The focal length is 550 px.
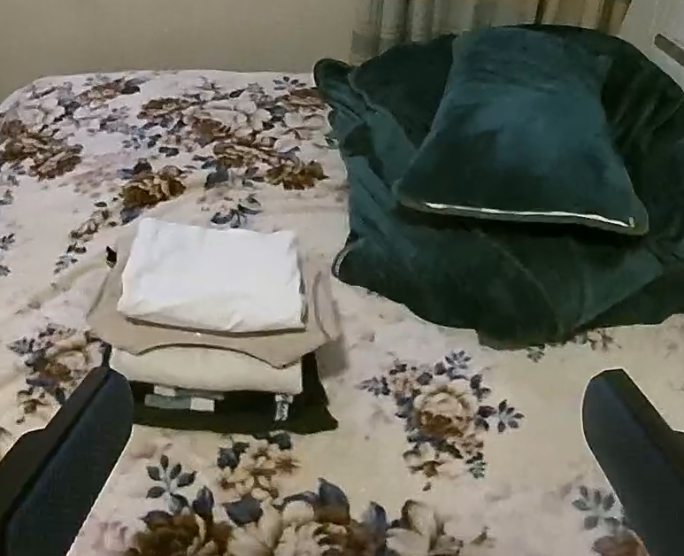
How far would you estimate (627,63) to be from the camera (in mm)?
1160

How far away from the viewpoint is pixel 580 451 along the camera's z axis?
739 mm

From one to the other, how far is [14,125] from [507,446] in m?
1.44

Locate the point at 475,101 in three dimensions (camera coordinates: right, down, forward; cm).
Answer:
(25.9, -33.8, 98.9)

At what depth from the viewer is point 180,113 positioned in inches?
52.79

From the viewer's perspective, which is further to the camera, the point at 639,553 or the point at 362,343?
the point at 362,343

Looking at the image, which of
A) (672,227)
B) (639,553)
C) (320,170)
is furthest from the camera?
(320,170)

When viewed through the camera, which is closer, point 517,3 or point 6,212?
point 6,212

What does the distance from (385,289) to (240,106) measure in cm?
71.5

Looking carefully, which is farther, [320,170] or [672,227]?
[320,170]

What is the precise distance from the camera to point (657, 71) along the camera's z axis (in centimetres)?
113.3

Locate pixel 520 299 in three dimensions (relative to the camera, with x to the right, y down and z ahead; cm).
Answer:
(28.5, 3.9, 83.9)

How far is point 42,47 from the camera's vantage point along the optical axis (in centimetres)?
162.2

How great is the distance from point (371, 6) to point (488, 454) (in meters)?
1.34

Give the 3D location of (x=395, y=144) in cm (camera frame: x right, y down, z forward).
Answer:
(10.8, -26.9, 107.6)

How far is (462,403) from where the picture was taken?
81.6 cm

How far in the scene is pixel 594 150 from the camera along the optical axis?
86.7cm

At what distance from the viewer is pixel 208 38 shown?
1648mm

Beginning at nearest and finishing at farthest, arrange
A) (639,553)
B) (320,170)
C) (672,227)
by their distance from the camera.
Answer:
(639,553), (672,227), (320,170)

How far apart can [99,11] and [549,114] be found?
1.50 metres

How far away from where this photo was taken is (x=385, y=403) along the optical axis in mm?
813

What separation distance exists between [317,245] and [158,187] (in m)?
0.39

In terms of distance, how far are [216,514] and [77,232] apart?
2.094 feet
